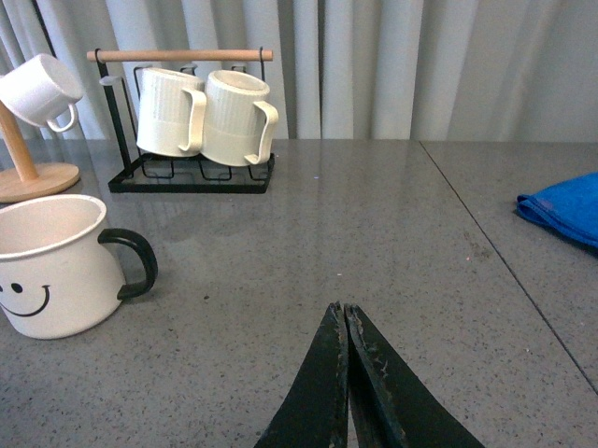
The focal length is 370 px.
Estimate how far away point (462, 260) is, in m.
0.372
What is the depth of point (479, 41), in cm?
64.6
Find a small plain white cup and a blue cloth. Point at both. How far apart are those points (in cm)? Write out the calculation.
Small plain white cup: pixel (173, 97), depth ~ 43.8 cm
Blue cloth: pixel (565, 207), depth ~ 41.5 cm
Offset across the image ~ 46.8 cm
Depth offset = 43.8 - 41.5 = 2.3 cm
Distance = sqrt(offset across the image**2 + depth offset**2) = sqrt(46.8**2 + 2.3**2) = 46.9 cm
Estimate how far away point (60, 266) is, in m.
0.254
